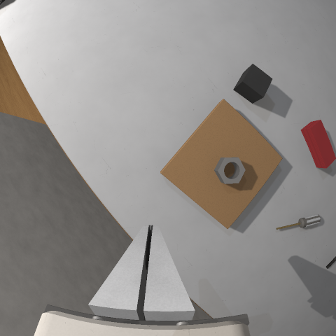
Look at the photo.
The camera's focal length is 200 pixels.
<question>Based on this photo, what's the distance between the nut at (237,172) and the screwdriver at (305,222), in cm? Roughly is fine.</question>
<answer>17</answer>
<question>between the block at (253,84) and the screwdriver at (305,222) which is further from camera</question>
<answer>screwdriver</answer>
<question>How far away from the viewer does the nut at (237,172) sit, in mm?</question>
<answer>243</answer>
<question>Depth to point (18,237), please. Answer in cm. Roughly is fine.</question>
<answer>37</answer>
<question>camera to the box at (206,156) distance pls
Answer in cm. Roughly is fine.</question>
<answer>25</answer>
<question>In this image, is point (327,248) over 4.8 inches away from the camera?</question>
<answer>yes</answer>
